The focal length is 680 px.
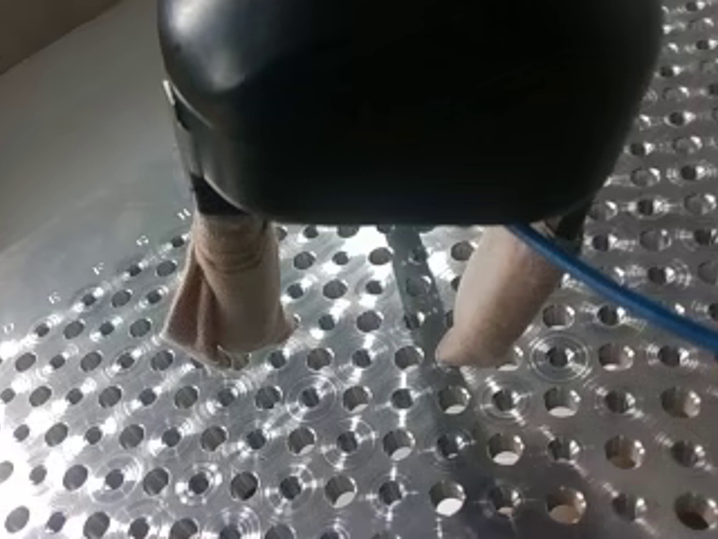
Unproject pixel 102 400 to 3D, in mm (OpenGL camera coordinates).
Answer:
(-85, -44, -223)

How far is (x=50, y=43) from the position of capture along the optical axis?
2.183 m

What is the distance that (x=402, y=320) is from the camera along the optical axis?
0.700ft

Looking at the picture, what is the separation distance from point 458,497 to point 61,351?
15.3 cm

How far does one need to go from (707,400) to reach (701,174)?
0.279ft

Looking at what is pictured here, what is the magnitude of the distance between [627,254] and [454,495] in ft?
0.299

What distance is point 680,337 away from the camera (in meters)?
0.186

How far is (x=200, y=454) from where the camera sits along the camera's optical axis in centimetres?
19.9

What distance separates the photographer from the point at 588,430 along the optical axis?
0.175 meters

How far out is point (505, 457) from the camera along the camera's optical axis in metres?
0.176

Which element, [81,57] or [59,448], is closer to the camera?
[59,448]

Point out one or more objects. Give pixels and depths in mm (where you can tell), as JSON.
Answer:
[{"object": "cable", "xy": [658, 320]}, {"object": "post", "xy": [418, 281], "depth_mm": 223}]

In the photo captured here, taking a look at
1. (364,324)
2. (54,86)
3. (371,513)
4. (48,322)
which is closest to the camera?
(371,513)

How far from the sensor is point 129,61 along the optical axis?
76.28 inches

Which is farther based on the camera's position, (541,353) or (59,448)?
(59,448)

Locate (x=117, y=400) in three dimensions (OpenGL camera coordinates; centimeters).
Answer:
(-8.1, -4.4, -22.5)

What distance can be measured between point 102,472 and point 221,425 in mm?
39

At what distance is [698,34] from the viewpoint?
0.272 m
